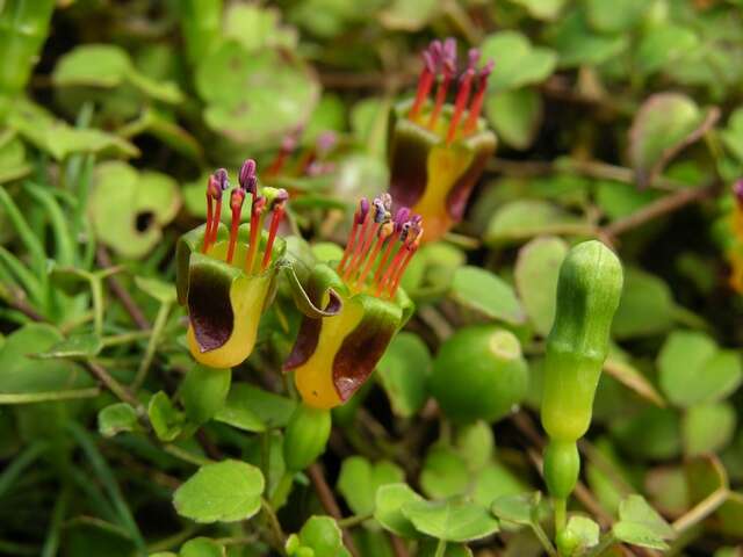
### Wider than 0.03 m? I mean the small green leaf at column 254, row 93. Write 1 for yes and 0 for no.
0

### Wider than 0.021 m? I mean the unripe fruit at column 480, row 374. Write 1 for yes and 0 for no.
0

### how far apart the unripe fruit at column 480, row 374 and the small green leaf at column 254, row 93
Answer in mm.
51 mm

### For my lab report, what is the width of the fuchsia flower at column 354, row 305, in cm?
0.9 cm

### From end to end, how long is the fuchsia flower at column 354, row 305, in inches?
0.8 in

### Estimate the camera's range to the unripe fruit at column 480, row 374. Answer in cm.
16.2 cm

